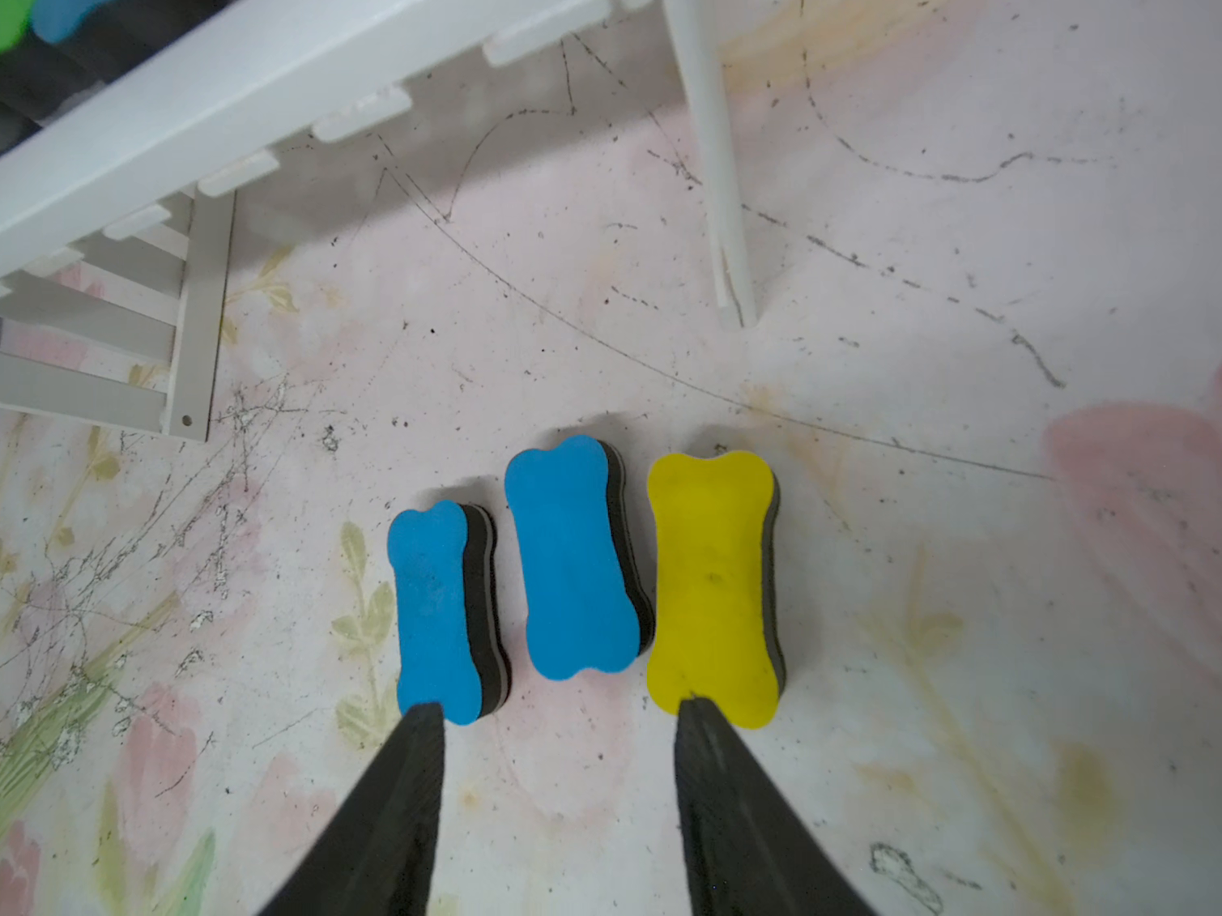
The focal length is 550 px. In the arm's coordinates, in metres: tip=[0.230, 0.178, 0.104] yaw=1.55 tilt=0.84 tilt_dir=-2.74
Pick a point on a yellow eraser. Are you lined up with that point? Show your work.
Yellow eraser: at (715, 658)
Spot straight below the gripper: (659, 676)
Error right in the picture: about 0.016 m
Error up in the picture: about 0.006 m
Picture right, in the arm's axes = (cos(yaw), sin(yaw)) = (cos(1.55), sin(1.55)) = (0.021, 1.000)
Picture up, in the arm's axes = (-sin(yaw), cos(yaw)) = (-1.000, 0.021)
Move = error right * picture right + error up * picture up = 0.016 * (0.021, 1.000) + 0.006 * (-1.000, 0.021) = (-0.006, 0.016) m
Target = tip + move = (0.230, 0.178) + (-0.006, 0.016) = (0.224, 0.194) m
Length of the move = sqrt((-0.006)^2 + 0.016^2) = 0.017 m
Lined up (within 0.02 m)? 0.017 < 0.02, so yes
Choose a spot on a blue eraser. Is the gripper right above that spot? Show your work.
Blue eraser: at (590, 614)
Spot straight below the gripper: (659, 676)
Error right in the picture: about -0.021 m
Error up in the picture: about 0.016 m
Picture right, in the arm's axes = (cos(yaw), sin(yaw)) = (cos(1.55), sin(1.55)) = (0.021, 1.000)
Picture up, in the arm's axes = (-sin(yaw), cos(yaw)) = (-1.000, 0.021)
Move = error right * picture right + error up * picture up = -0.021 * (0.021, 1.000) + 0.016 * (-1.000, 0.021) = (-0.016, -0.021) m
Target = tip + move = (0.230, 0.178) + (-0.016, -0.021) = (0.214, 0.157) m
Length of the move = sqrt((-0.016)^2 + (-0.021)^2) = 0.026 m
Lined up (within 0.02 m)? 0.026 >= 0.02, so no
